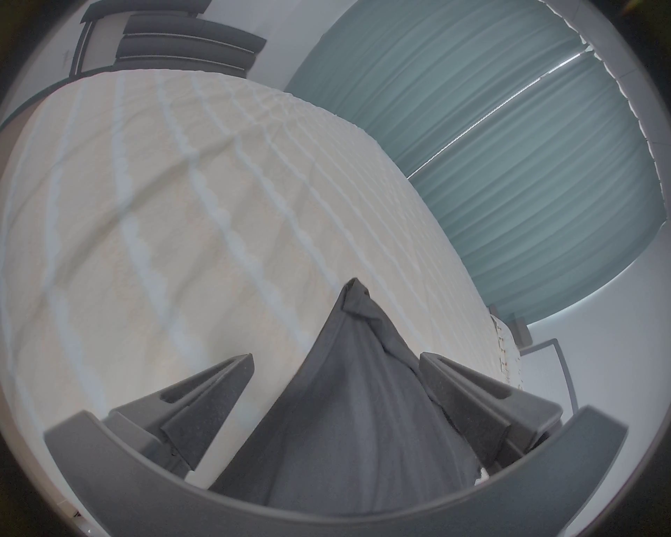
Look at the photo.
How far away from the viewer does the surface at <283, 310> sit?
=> Approx. 15.2 cm.
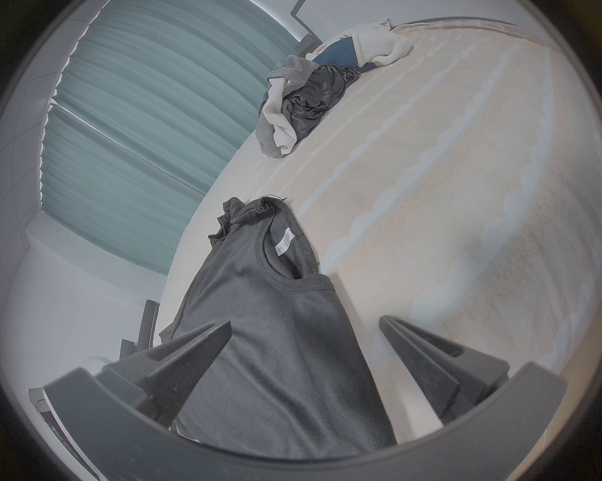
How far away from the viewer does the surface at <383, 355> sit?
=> Approx. 7.7 cm.
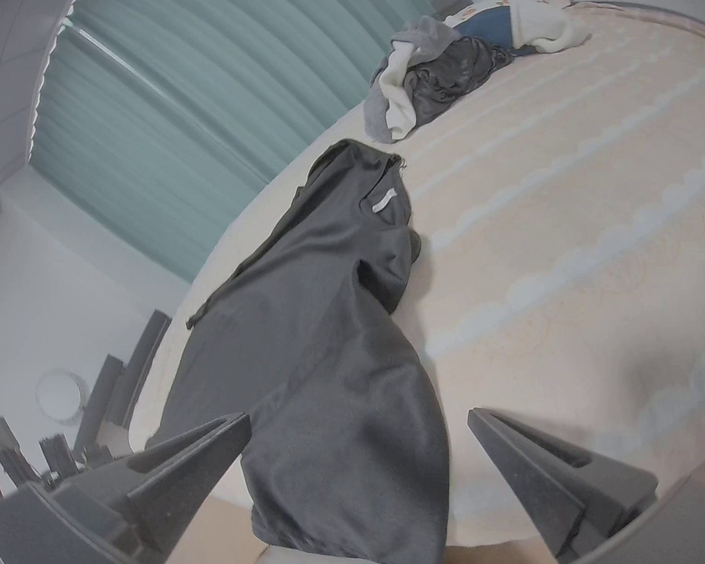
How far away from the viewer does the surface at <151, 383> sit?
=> Approx. 65.4 cm.
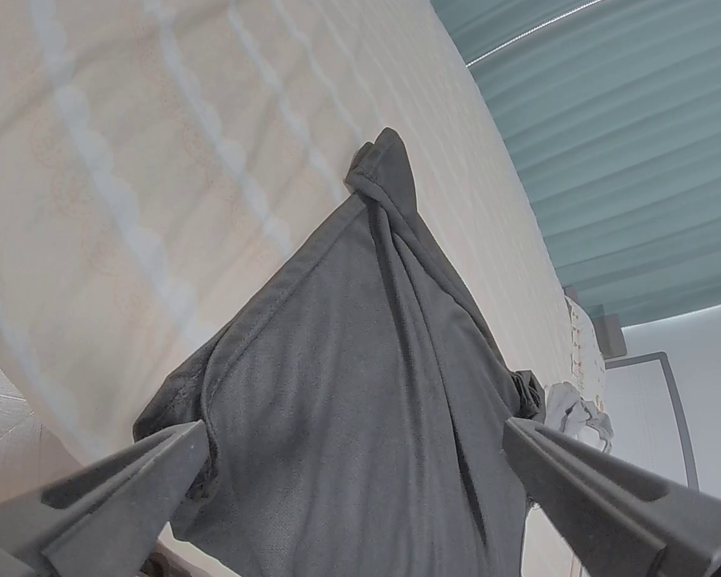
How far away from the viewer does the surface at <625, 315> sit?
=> Approx. 163.6 cm.
